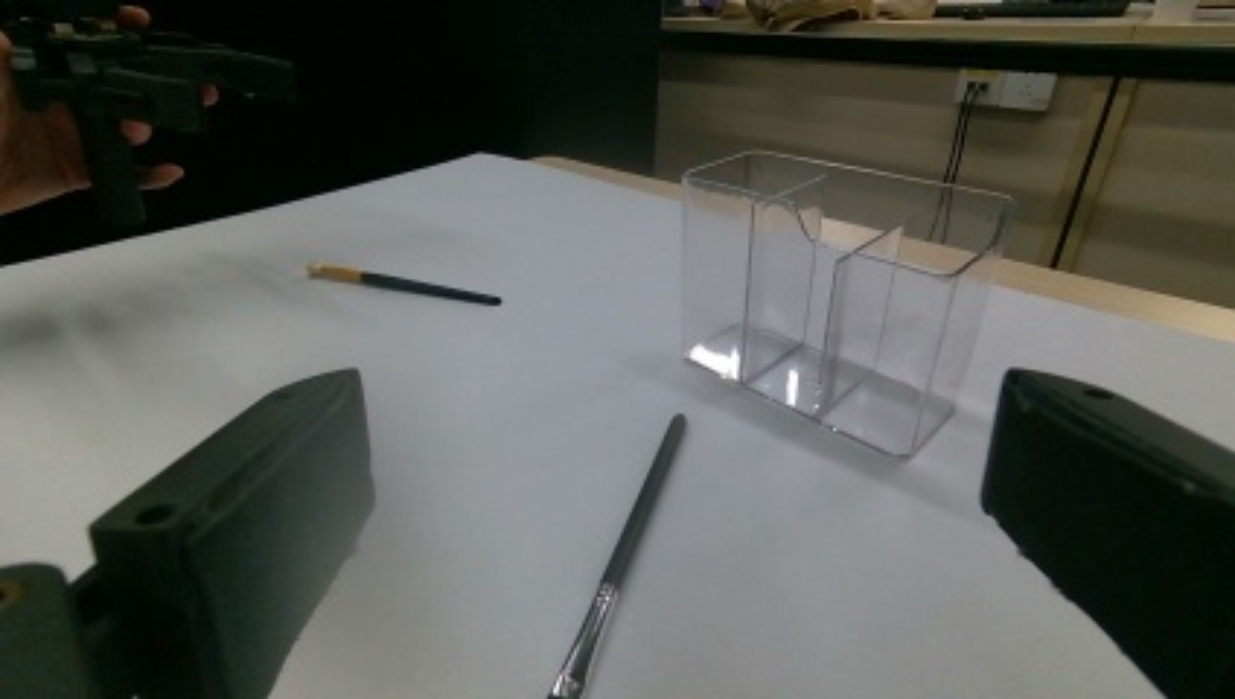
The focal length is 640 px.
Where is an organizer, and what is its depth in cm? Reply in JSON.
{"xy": [843, 254], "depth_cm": 24.6}
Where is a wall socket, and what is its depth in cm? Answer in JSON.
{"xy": [1015, 91], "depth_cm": 124.6}
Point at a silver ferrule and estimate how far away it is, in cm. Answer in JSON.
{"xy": [589, 642], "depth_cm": 19.5}
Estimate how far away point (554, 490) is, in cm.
25.8
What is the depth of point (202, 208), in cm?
88.8
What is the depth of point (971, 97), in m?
1.296
